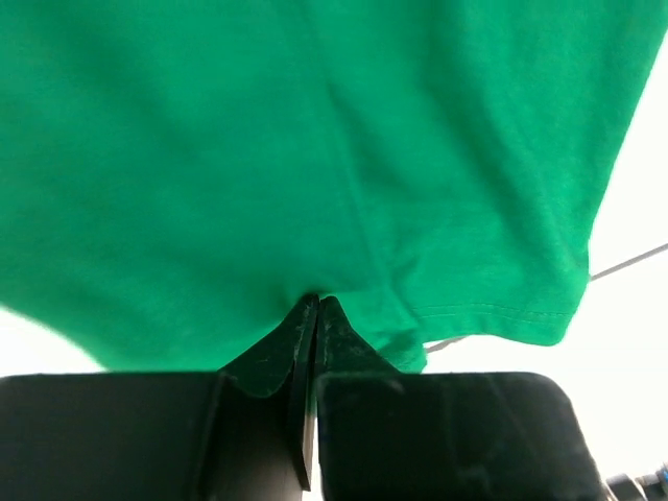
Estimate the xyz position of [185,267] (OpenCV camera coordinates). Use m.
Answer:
(-0.050, 0.004, 0.134)

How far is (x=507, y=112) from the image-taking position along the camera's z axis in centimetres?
12.1

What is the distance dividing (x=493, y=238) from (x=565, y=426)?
130 millimetres

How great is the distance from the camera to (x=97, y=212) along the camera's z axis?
11.6 cm

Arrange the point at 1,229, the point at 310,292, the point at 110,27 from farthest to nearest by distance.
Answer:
the point at 310,292 > the point at 1,229 > the point at 110,27

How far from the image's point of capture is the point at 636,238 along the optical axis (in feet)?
0.612

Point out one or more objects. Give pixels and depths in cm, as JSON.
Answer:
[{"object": "bottom hem", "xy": [491, 312], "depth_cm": 18.1}]

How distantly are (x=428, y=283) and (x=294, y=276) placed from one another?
0.055 m

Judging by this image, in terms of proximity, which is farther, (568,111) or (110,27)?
(568,111)

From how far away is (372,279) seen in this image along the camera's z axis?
0.508ft

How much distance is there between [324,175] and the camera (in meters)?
0.125

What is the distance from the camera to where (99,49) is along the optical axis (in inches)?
3.54

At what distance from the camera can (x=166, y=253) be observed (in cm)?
12.9

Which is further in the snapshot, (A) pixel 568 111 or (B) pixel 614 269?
(B) pixel 614 269

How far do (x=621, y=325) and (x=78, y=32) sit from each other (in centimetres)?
28.4

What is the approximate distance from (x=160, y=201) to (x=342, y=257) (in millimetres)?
62

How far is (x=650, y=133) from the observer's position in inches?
5.74

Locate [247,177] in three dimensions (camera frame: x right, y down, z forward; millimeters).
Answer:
(-26, -23, 120)
